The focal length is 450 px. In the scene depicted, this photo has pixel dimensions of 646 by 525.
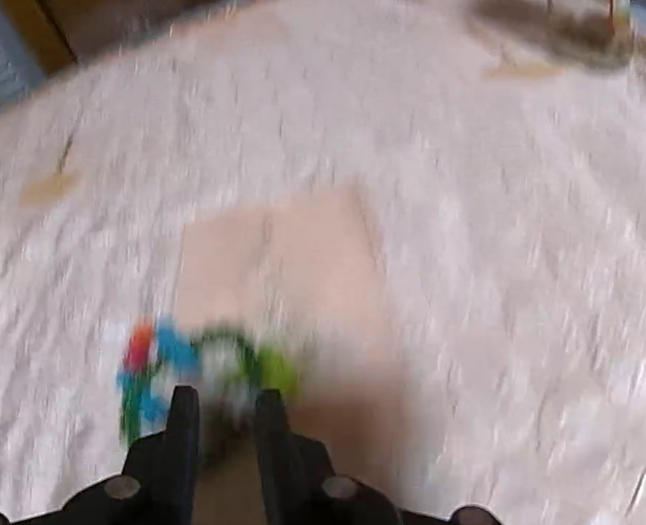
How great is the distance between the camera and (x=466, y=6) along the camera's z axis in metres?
0.348

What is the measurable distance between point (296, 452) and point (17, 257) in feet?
0.892

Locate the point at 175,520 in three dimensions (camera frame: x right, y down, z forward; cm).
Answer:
(-2.5, 4.8, 6.9)

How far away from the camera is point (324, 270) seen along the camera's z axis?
190 mm

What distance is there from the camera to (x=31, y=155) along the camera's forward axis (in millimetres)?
383

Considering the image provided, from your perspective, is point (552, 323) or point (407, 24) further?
point (407, 24)

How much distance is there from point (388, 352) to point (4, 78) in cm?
132.9

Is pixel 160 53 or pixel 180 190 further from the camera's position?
pixel 160 53

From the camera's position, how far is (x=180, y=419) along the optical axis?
0.327ft

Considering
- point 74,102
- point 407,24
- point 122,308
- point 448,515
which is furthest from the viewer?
point 74,102

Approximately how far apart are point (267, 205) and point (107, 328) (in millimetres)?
102

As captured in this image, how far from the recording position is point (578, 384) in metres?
0.133

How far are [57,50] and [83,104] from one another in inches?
30.42

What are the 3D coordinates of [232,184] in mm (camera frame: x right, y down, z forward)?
(-51, -44, 248)

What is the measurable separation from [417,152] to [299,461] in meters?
0.181

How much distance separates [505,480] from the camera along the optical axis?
12.0 cm

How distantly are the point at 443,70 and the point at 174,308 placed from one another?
0.234m

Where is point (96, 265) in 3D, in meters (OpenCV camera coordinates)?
(-0.128, 0.001, 0.231)

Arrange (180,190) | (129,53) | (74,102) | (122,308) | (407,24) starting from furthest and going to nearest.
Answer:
1. (129,53)
2. (74,102)
3. (407,24)
4. (180,190)
5. (122,308)

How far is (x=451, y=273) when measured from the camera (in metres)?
0.175

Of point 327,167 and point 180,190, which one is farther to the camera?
point 180,190

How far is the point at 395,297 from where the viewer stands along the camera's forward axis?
6.83 inches

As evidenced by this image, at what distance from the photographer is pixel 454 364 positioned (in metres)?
0.150
